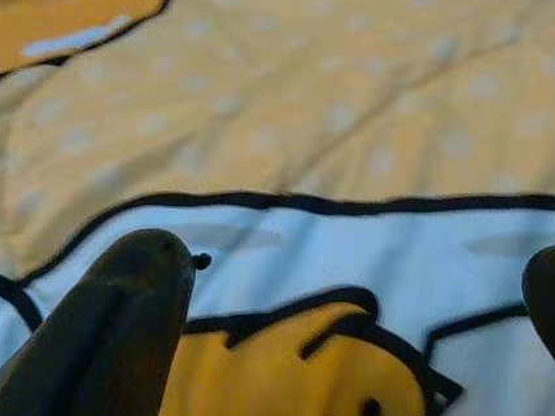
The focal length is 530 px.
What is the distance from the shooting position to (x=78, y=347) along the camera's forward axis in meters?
0.065

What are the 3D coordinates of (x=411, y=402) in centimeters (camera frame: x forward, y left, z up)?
(17.1, -4.4, -6.5)

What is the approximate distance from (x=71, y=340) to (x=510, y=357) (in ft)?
0.487

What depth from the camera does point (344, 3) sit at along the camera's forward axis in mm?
244

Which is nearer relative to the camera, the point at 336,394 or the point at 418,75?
the point at 336,394

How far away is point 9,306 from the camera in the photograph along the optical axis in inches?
7.86

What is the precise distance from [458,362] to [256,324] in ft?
0.225

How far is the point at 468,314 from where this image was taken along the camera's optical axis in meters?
0.171

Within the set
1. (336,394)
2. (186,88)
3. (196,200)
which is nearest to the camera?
(336,394)

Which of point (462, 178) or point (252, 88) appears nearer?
point (462, 178)

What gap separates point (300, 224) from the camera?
0.187m

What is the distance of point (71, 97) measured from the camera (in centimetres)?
23.5

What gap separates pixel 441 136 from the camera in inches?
7.61

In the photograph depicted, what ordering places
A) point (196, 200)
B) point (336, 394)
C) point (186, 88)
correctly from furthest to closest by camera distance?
point (186, 88), point (196, 200), point (336, 394)

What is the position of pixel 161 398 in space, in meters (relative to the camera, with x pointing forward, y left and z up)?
(0.089, 0.019, -0.032)

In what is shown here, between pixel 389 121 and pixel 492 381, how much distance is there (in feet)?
0.329

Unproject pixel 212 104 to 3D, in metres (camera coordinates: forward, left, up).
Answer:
(0.222, 0.027, 0.043)

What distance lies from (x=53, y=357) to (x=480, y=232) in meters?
0.148

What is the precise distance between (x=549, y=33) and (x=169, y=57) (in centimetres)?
16.2

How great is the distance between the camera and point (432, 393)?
0.170m

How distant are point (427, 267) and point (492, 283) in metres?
0.022

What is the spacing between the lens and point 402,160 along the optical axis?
0.628 ft

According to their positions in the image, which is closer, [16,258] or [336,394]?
[336,394]
